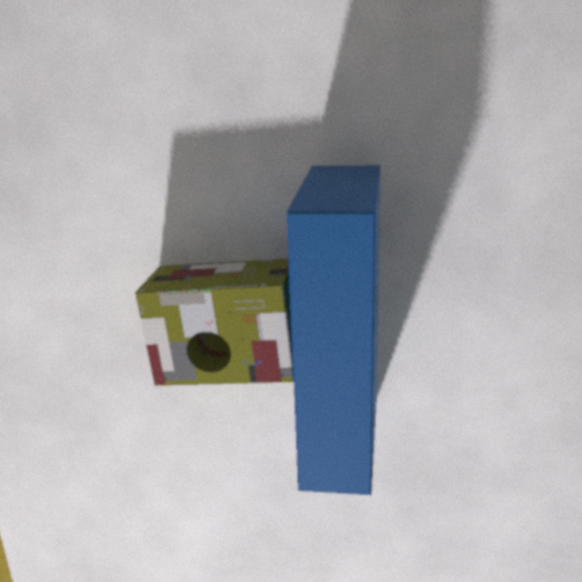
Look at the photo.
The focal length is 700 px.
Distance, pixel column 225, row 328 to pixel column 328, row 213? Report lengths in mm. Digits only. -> 91
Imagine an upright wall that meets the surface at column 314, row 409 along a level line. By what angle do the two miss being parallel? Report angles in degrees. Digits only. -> 90
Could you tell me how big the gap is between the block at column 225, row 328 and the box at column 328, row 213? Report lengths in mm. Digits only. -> 6
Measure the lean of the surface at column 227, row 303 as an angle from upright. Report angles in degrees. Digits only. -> 90
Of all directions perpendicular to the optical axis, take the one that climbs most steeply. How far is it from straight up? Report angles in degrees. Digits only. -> 67
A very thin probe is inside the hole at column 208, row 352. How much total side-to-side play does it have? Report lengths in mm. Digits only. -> 21
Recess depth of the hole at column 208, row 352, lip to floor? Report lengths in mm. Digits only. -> 21
